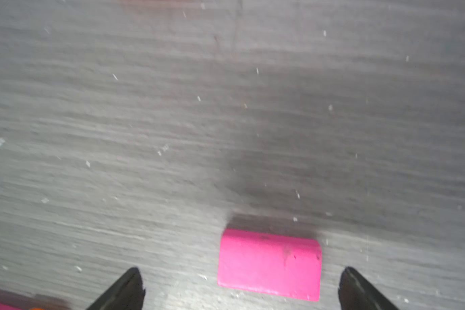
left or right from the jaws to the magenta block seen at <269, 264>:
Right.
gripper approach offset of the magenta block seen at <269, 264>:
27 millimeters.
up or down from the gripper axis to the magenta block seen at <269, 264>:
Down.
